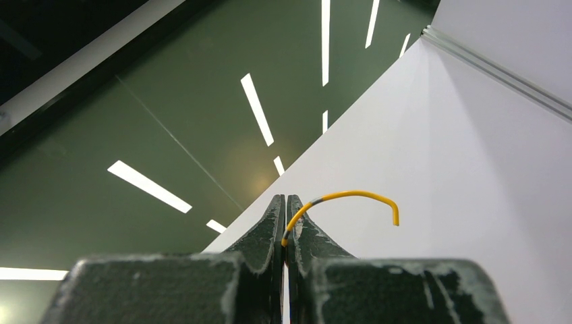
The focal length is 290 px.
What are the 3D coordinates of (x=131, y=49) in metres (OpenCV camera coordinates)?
(-0.675, -0.481, 1.229)

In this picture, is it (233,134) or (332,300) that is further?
(233,134)

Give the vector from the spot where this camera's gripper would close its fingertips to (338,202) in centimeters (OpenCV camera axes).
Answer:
(13.3, 9.0, 64.4)

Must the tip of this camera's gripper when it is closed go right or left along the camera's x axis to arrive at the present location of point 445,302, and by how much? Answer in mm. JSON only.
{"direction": "right", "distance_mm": 18}

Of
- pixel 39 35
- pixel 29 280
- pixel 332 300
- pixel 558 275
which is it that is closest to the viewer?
pixel 332 300

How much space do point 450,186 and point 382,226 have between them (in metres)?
0.215

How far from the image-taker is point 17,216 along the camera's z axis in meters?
1.167

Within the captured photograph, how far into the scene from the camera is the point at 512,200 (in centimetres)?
74.1

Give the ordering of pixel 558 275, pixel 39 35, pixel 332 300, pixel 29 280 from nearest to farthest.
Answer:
pixel 332 300, pixel 558 275, pixel 39 35, pixel 29 280

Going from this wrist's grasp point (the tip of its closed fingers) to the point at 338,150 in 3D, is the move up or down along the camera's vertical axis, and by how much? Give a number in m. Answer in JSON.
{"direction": "up", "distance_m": 0.055}

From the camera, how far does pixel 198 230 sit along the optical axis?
5.742ft

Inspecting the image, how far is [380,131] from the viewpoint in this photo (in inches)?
33.51

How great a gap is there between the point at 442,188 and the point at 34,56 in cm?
153.8

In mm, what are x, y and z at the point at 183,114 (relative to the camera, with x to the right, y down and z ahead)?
(-530, -241, 1445)

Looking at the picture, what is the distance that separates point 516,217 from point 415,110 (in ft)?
1.246

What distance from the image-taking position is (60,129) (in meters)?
1.173

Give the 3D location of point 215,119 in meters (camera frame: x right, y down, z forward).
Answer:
(-0.405, -0.232, 1.572)

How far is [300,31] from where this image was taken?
67.66 inches

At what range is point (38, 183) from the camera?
46.35 inches

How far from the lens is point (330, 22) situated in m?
1.823

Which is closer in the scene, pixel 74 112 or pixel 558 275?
pixel 558 275

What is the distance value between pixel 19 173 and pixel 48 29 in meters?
0.575

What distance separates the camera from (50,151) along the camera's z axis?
1.172 meters

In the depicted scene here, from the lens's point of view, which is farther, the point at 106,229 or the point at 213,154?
the point at 213,154

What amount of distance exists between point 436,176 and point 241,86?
1.152 metres

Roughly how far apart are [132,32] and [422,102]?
1179mm

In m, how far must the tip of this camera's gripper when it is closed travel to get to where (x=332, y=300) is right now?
0.119
